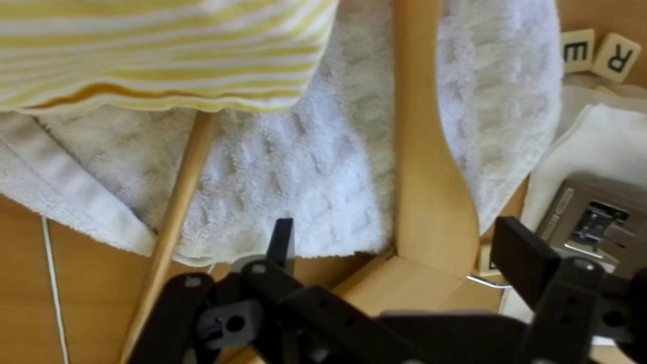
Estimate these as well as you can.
The yellow-striped cloth at <167, 50> and the spot at pixel <270, 145>: which is further from the camera?
spot at pixel <270, 145>

Estimate the distance between the camera and the wooden stick at <177, 212>. Report lengths in centimetres.
16

Find the real distance, not the image one, between the wooden spatula at <429, 212> and the yellow-striped cloth at <167, 50>. Report lengths in centimetres.
13

Checking: how far is the white towel at <283, 167> from the spot at pixel <445, 178>? Report lengths in centimetres.
8

Is distance camera to the spot at pixel <406, 93> smaller than 6 centimetres? Answer yes or no.
no

Range to the white towel at <283, 167>? Report lengths in centimetres.
17

depth from camera for the wooden spatula at <429, 212>
Report lengths in centimetres.
18

